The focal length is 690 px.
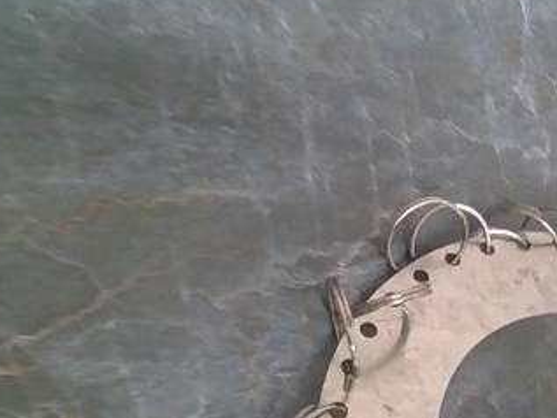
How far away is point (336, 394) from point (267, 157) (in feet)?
0.18

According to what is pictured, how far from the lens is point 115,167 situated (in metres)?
0.13

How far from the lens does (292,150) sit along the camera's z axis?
160mm

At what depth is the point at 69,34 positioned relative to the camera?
130 millimetres

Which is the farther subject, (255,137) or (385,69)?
(385,69)

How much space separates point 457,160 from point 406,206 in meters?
0.03

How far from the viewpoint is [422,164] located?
189 millimetres

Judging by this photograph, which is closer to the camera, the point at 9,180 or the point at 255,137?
the point at 9,180

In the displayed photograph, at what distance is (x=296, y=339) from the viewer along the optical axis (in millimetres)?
155

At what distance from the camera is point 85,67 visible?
0.13 m

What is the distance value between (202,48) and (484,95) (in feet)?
0.33

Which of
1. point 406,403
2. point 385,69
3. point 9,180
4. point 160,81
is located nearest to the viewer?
point 9,180

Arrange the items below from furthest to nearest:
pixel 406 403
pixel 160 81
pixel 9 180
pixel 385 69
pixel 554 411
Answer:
pixel 554 411 > pixel 385 69 > pixel 406 403 > pixel 160 81 > pixel 9 180

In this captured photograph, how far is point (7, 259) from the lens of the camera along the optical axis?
0.12 m

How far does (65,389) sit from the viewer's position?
12.2 centimetres

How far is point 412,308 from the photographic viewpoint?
6.78 inches

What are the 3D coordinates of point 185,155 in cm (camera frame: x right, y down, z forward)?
(-1.8, -1.1, 14.2)

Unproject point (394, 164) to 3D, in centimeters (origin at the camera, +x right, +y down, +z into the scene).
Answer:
(3.1, -1.2, 18.2)

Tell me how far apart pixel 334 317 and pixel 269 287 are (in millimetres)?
20

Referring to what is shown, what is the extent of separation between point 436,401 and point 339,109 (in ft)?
0.25

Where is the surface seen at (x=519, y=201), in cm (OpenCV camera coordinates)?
(7.8, -0.3, 21.9)

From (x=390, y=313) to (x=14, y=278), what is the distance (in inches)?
3.51

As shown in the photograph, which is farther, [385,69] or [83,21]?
[385,69]
